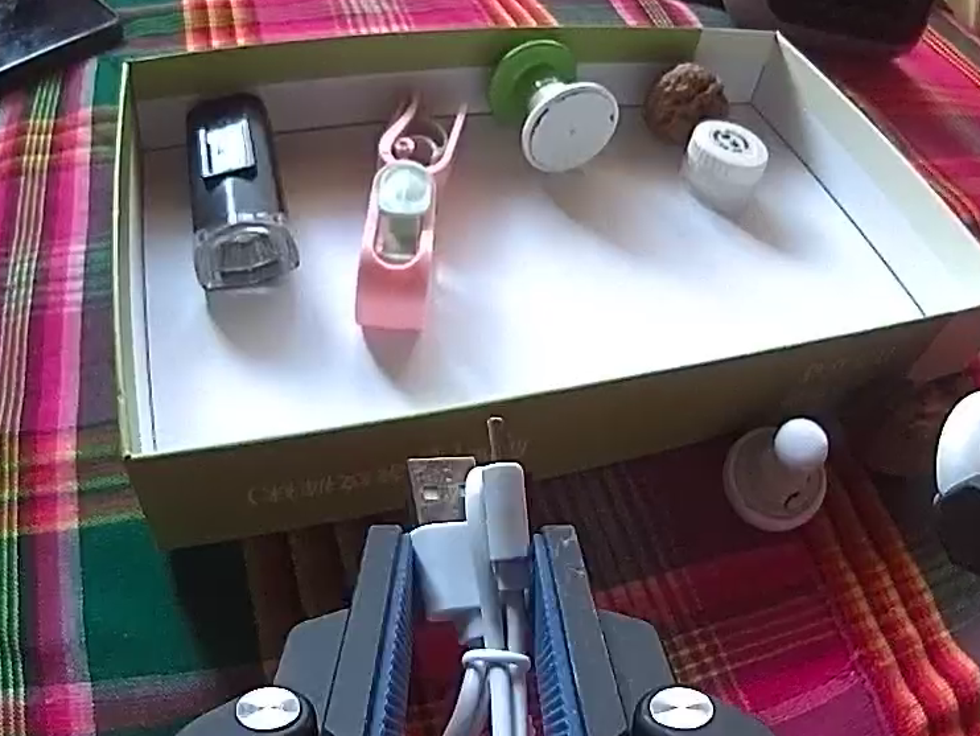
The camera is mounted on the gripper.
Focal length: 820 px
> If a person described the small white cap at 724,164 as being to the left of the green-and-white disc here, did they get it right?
No.
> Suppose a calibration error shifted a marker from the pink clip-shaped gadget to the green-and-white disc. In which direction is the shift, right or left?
Right.
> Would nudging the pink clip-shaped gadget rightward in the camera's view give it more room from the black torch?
Yes.
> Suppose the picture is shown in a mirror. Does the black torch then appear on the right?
Yes.
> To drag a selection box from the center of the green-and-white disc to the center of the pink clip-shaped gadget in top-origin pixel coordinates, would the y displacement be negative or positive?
Positive.
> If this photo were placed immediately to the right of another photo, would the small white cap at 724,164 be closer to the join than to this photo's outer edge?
No.
